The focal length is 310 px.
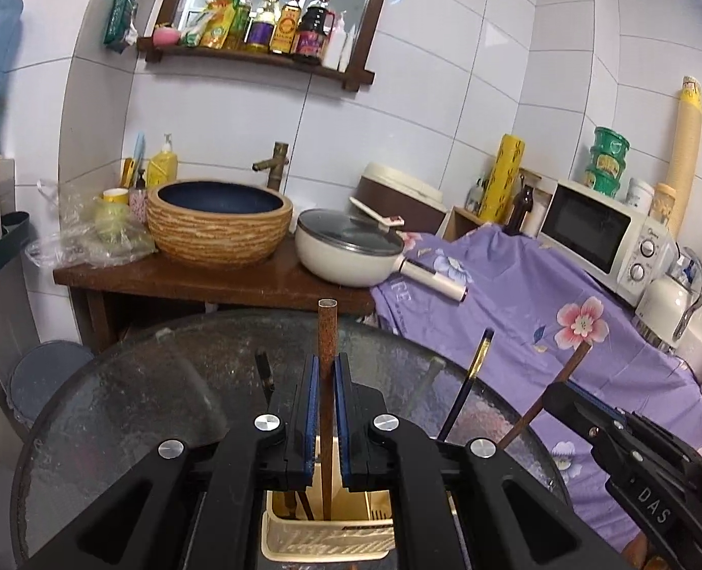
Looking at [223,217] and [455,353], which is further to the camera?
[455,353]

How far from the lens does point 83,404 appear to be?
0.902 feet

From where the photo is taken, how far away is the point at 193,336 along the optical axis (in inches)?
18.72

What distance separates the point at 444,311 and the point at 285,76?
0.852 meters

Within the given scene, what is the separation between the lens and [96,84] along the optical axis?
1.498 ft

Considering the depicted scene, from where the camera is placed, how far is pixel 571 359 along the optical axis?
13.5 cm

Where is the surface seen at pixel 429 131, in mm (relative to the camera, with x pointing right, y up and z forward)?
(306, 575, 1052)

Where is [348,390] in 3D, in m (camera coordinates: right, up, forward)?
(-0.001, -0.034, 0.097)

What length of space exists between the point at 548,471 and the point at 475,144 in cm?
117.6

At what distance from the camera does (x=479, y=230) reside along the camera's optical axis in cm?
105.4

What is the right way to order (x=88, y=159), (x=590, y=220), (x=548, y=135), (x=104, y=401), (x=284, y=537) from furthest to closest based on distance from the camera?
(x=548, y=135) → (x=590, y=220) → (x=88, y=159) → (x=104, y=401) → (x=284, y=537)

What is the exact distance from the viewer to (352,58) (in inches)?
32.22

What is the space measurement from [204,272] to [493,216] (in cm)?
100.1

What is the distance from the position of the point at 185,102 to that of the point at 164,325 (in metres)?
0.738

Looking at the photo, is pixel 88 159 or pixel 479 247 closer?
pixel 88 159

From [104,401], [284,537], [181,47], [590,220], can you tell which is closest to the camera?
[284,537]

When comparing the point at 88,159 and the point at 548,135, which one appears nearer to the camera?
the point at 88,159

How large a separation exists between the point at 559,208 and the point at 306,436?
3.601 ft

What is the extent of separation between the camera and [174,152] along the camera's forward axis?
82.5cm

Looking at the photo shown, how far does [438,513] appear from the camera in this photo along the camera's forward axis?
48 millimetres

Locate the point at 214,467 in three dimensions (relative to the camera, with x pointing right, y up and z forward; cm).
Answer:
(-3.1, -4.4, 6.0)

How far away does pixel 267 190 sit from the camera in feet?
2.863

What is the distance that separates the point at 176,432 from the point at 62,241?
0.544 m
